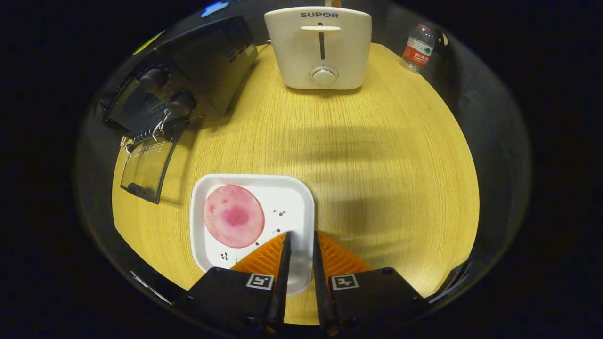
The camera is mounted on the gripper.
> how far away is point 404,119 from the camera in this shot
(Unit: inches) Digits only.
7.6
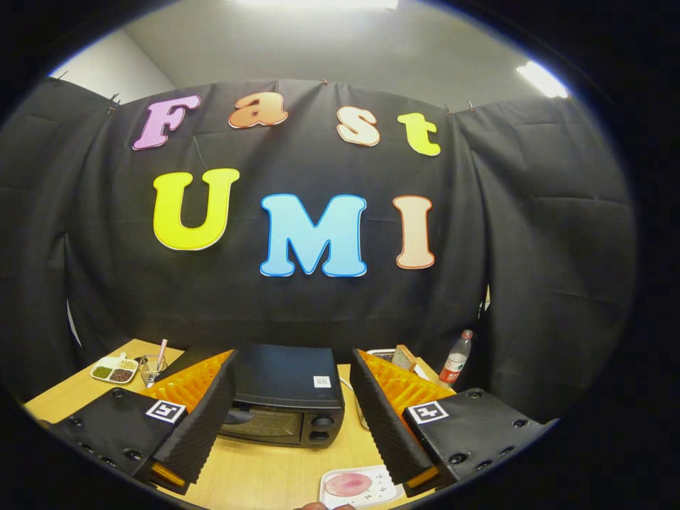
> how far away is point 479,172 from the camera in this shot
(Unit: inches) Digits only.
30.7
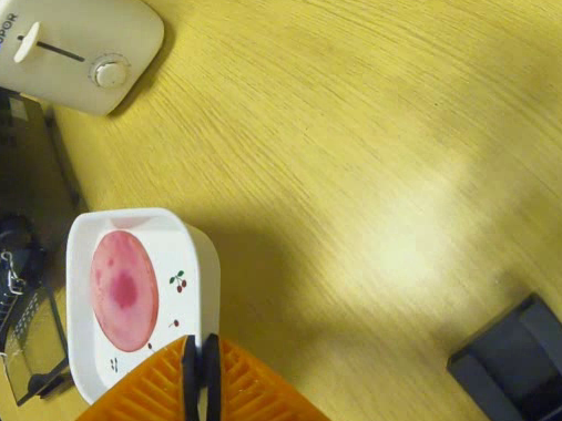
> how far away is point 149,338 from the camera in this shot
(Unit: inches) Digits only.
7.2
